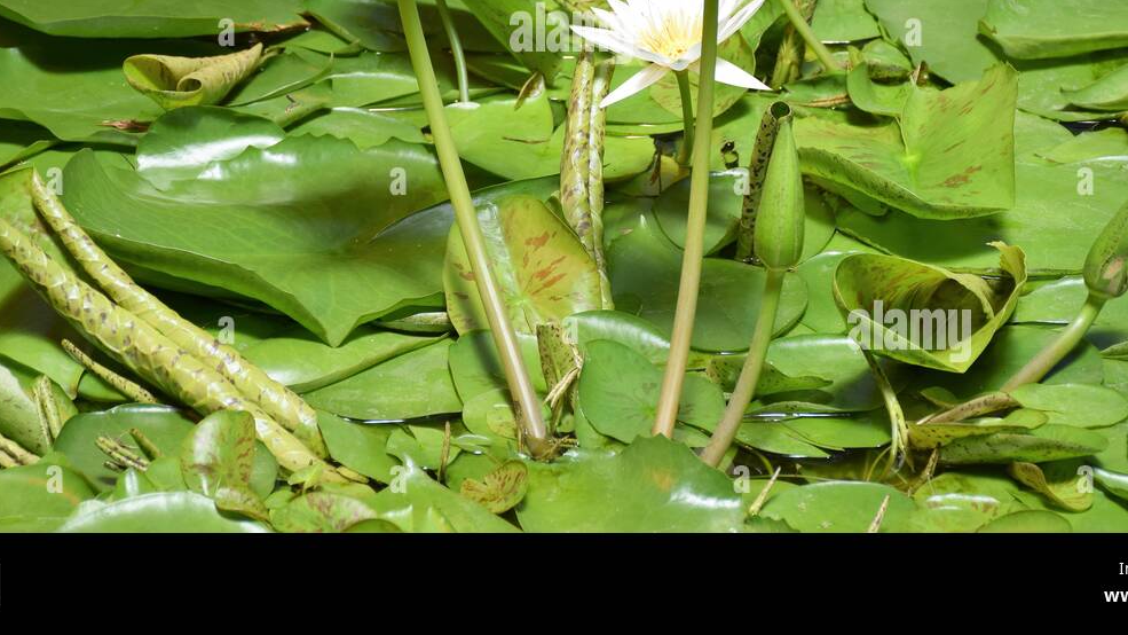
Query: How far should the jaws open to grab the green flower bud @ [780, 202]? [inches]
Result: 0.6 in wide.
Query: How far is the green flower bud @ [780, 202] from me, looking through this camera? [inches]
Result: I'd say 26.7 in.
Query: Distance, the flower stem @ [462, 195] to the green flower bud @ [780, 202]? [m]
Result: 0.115 m
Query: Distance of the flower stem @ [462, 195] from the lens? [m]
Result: That's 0.725 m.
